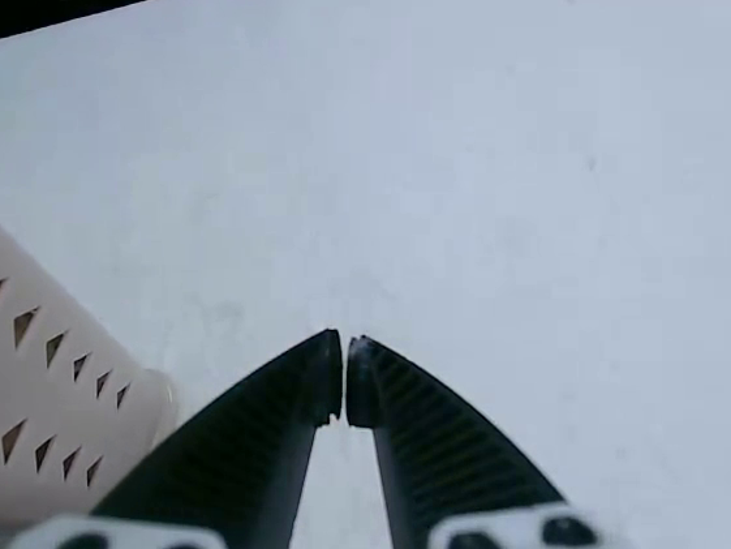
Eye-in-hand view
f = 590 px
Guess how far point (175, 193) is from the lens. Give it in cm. 31.6 cm.
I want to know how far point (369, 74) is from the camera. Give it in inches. 13.6 in.
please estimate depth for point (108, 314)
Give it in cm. 28.5 cm.
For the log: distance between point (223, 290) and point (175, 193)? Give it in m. 0.067 m.
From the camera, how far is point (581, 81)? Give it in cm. 33.3 cm.
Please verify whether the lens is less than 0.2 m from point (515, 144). No.
